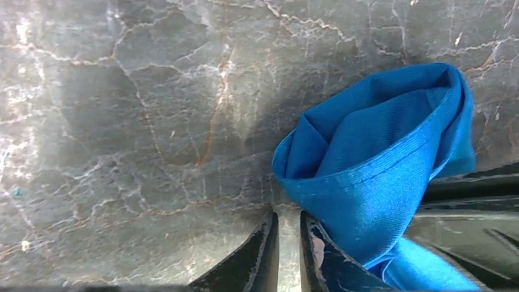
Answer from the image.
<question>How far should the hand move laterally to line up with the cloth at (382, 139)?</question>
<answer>Right: 1.3 in</answer>
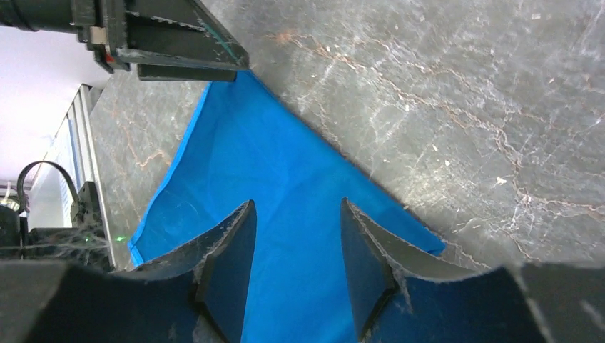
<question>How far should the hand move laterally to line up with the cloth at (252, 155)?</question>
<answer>Left: 1.5 in</answer>
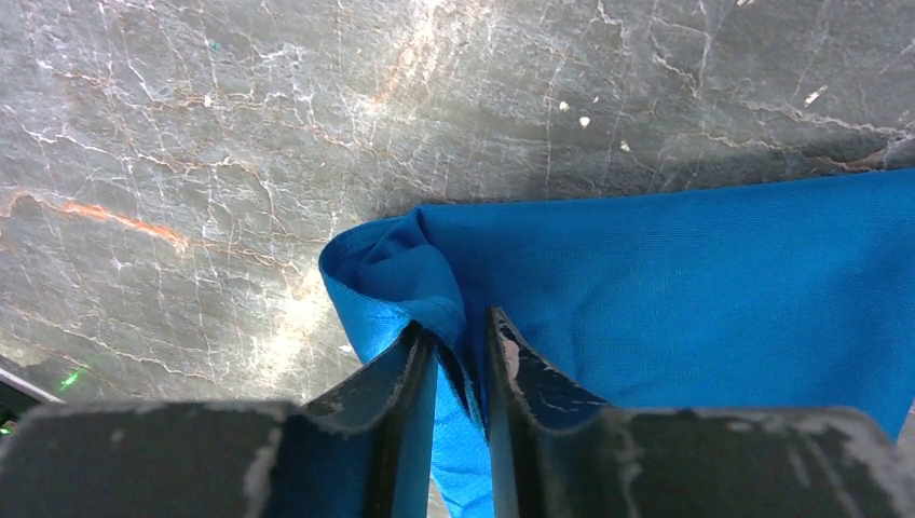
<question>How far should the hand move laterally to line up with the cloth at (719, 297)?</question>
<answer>Right: 3.1 in</answer>
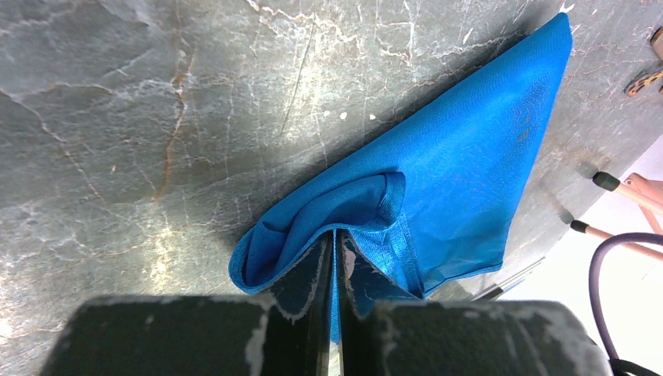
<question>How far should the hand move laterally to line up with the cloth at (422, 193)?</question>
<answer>Right: 1.7 in</answer>
